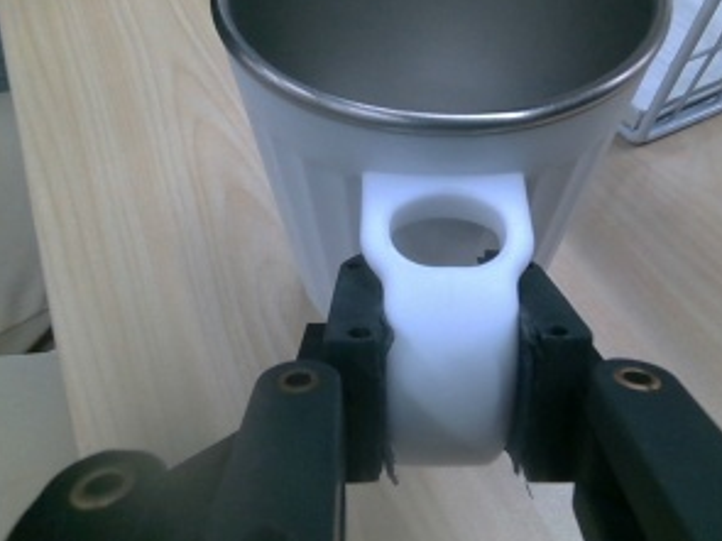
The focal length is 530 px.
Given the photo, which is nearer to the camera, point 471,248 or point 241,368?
point 471,248

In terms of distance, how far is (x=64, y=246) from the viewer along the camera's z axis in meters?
0.199

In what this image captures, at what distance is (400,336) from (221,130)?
17.3cm

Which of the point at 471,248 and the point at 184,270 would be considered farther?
the point at 184,270

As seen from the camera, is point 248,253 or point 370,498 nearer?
point 370,498

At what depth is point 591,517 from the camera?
0.231 feet

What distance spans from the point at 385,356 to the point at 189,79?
21.1 cm

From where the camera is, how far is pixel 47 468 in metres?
0.225

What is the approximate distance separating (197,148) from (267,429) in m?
0.183

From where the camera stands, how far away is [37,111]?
0.238 meters

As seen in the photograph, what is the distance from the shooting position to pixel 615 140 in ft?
0.691

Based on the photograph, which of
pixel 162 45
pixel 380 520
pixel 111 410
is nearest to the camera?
pixel 380 520

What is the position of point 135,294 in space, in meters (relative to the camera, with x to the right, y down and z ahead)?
(-0.077, 0.008, 0.186)

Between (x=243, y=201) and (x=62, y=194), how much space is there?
72 millimetres

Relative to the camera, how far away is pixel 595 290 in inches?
6.93

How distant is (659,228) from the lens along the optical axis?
188 mm

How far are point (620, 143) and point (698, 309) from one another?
3.00 inches

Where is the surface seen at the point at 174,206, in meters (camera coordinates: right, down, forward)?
(-0.070, -0.024, 0.206)

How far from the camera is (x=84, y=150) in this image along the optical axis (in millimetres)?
224

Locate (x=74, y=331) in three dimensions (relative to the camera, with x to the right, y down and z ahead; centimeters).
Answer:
(-9.4, 2.0, 18.0)

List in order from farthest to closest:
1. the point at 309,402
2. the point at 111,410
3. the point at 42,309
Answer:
the point at 42,309 → the point at 111,410 → the point at 309,402

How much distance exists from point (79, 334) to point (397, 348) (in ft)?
0.458

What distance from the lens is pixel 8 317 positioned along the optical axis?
334 millimetres
